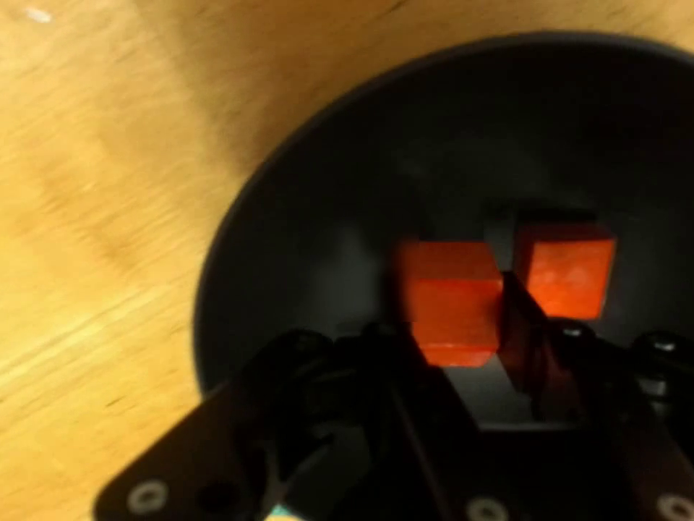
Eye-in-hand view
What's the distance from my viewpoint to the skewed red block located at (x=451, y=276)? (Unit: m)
0.155m or so.
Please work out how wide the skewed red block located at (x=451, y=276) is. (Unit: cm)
Somewhere near 2.8cm.
